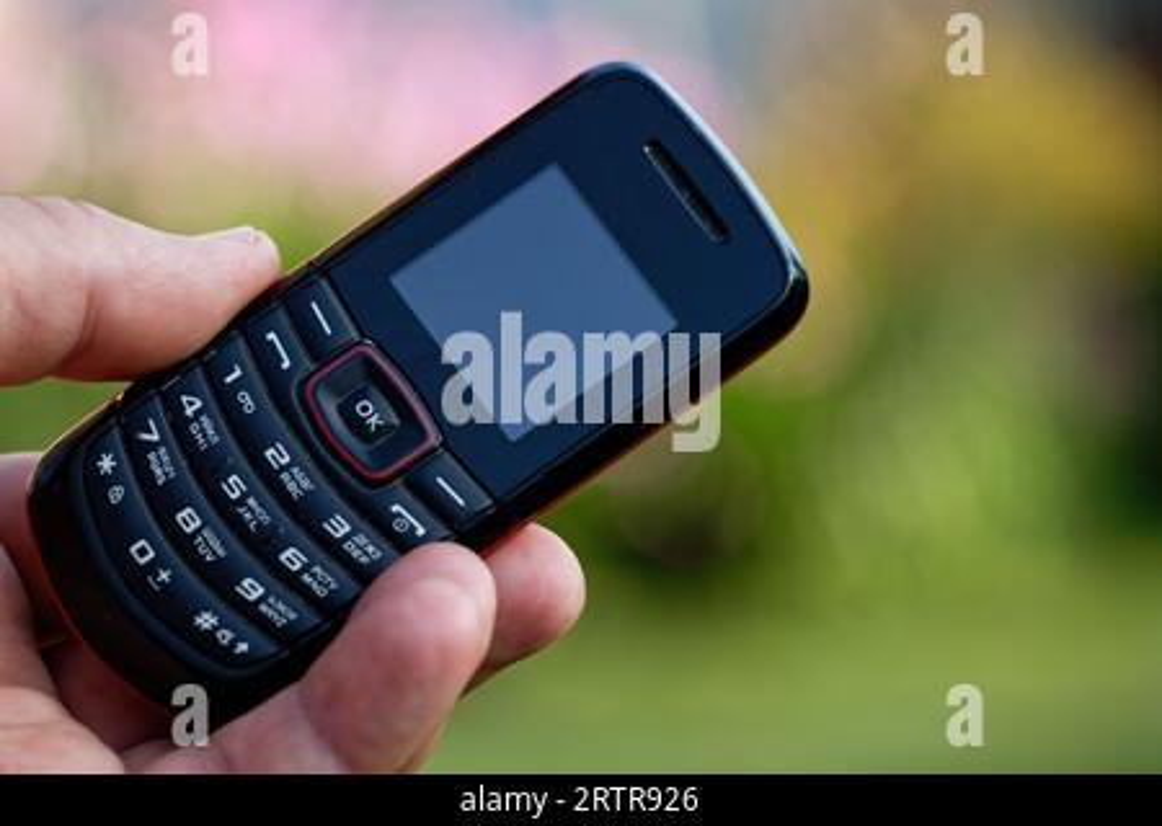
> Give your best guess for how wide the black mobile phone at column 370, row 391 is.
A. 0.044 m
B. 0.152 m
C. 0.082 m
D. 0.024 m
A.
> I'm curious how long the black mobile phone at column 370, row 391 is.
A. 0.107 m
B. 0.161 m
A.
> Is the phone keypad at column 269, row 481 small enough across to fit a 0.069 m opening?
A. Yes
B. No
A.
